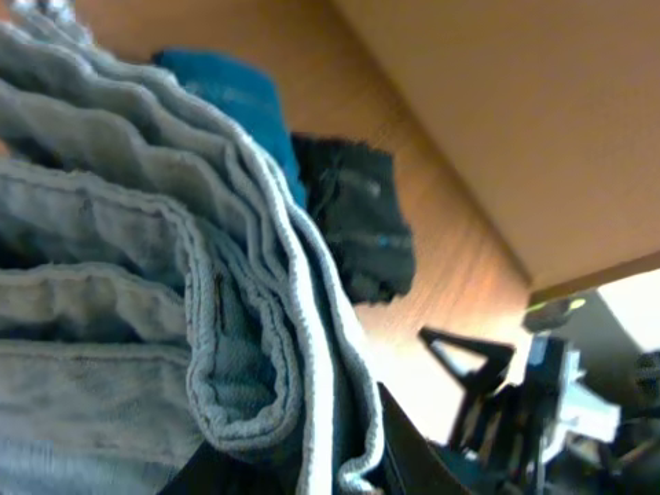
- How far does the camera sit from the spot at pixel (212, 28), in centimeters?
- 52.1 cm
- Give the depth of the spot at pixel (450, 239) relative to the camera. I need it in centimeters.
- 67.9 cm
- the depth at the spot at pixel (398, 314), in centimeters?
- 53.8 cm
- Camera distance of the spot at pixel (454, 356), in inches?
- 15.4 in
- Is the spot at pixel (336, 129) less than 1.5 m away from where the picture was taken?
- Yep
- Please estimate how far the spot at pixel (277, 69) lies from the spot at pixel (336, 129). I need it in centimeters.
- 10.8 cm
